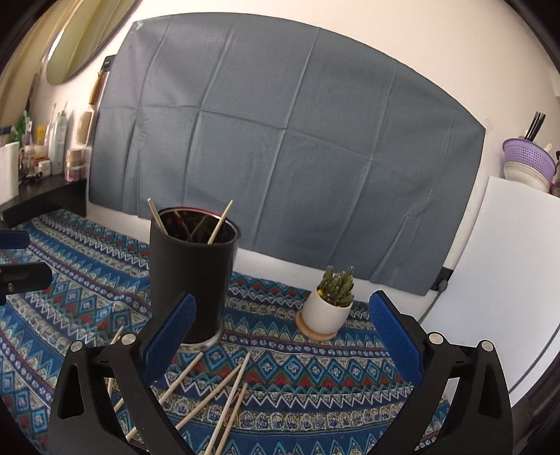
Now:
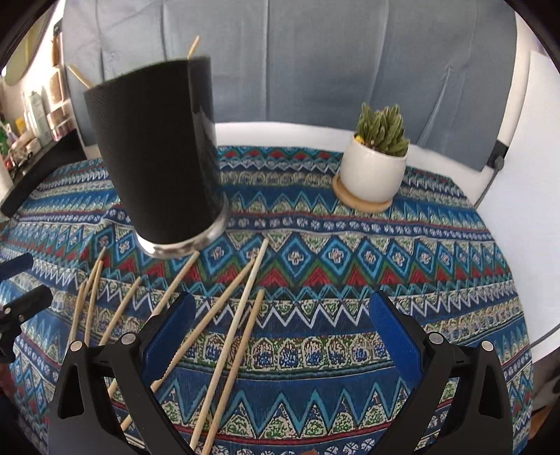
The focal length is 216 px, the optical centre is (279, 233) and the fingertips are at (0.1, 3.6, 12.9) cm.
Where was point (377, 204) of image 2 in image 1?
[325, 335]
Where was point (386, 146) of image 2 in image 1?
[338, 298]
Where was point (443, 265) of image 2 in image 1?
[370, 375]
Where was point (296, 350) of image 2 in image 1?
[266, 419]
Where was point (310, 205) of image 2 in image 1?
[278, 333]
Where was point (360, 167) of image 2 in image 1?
[317, 312]
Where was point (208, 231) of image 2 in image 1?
[210, 340]
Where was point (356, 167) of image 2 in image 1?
[314, 311]
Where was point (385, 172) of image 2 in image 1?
[333, 315]
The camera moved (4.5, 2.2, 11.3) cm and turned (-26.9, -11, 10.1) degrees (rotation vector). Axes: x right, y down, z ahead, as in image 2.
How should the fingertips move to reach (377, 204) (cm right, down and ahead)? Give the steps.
In image 1: (325, 335)
Lens distortion: too large to triangulate
Depth: about 23.6 cm
Right of the camera: about 11.7 cm
Down from the camera: about -3.4 cm
From the fingertips = (right, down, depth) - fingertips = (11.7, -3.4, 23.6) - (0.1, 3.6, 12.9) = (11.6, -7.0, 10.7) cm
Between the fingers? no
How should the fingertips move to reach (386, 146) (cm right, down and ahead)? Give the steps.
In image 1: (338, 298)
Lens distortion: too large to triangulate
Depth: about 19.9 cm
Right of the camera: about 11.7 cm
Down from the camera: about -9.4 cm
From the fingertips = (right, down, depth) - fingertips = (11.7, -9.4, 19.9) - (0.1, 3.6, 12.9) = (11.6, -13.0, 7.0) cm
Between the fingers? no
